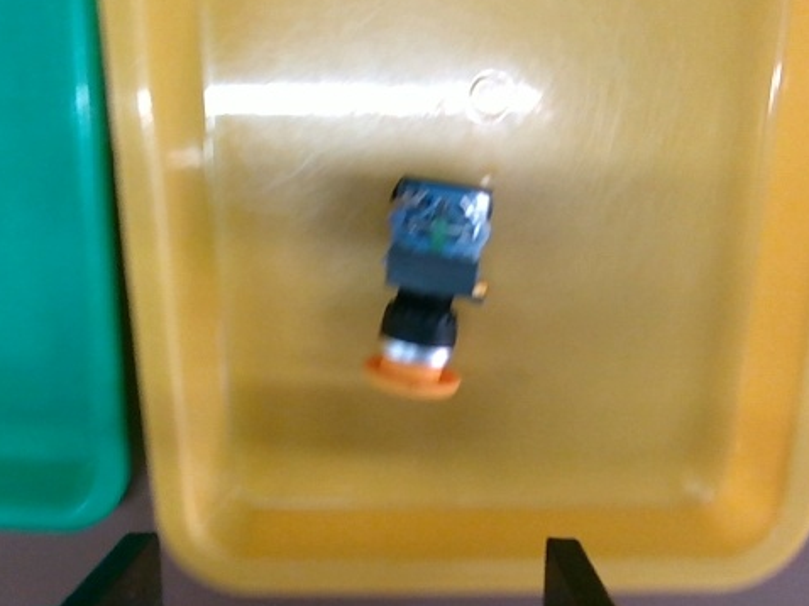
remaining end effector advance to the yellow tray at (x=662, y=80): 96 millimeters
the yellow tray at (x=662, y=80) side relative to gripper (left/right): right
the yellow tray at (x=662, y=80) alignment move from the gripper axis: 110 millimeters right / 138 millimeters up
